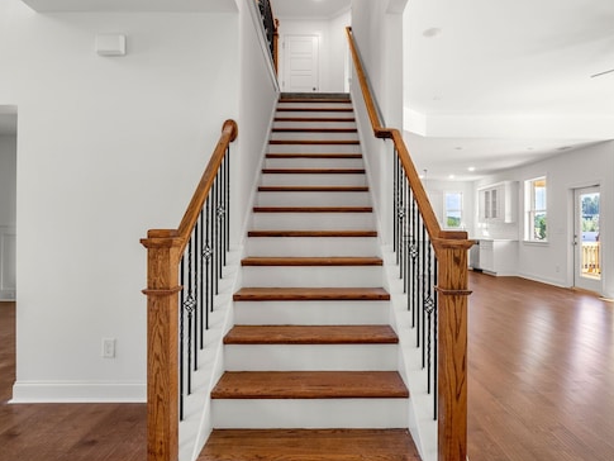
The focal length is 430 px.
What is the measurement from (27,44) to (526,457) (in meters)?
4.03

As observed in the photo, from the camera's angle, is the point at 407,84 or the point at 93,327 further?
the point at 407,84

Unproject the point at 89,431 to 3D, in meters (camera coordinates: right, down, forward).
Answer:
(-1.29, 1.19, 2.63)

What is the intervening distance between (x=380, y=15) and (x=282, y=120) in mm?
1938

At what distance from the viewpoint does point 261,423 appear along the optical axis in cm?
209

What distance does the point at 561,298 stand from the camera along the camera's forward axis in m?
7.10

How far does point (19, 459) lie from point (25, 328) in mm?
981

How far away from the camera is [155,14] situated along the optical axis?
2.99 meters

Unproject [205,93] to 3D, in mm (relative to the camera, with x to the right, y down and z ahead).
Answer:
(-705, -961, 3004)

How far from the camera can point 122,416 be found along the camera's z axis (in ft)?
9.24

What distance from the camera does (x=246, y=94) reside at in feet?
10.9

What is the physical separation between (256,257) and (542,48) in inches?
148

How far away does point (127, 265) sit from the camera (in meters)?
3.02

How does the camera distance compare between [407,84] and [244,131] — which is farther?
[407,84]

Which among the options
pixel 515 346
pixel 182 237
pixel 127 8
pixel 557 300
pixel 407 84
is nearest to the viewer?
pixel 182 237

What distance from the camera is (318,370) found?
2.35 metres

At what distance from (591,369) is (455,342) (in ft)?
9.12

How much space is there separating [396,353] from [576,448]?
1119 mm

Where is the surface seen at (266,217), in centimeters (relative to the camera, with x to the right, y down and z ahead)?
(-33, -11, 350)

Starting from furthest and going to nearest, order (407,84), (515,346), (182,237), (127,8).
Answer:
(407,84) → (515,346) → (127,8) → (182,237)

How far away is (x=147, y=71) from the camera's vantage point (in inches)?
118

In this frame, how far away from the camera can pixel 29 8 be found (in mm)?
2986
